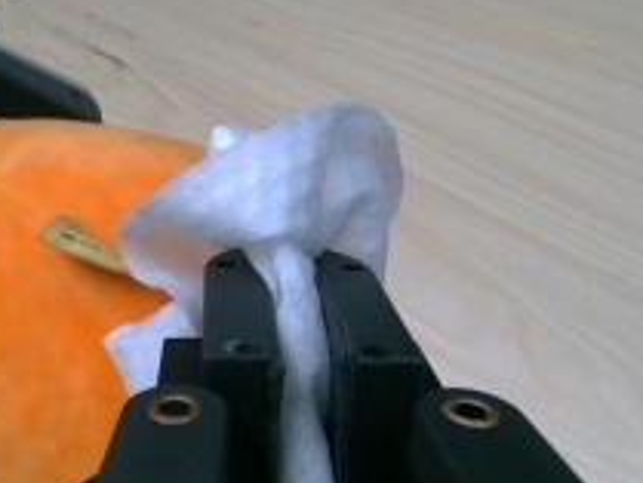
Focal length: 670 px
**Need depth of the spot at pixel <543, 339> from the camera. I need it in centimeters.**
About 23.0 centimeters from the camera.

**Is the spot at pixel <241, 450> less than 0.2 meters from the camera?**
Yes

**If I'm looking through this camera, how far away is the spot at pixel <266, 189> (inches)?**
The camera is 4.1 inches from the spot at pixel <266, 189>.

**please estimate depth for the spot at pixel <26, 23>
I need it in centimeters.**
About 44.4 centimeters.

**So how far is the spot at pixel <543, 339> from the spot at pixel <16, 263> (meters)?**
Straight line: 0.172 meters.

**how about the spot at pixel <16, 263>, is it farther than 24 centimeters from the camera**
No

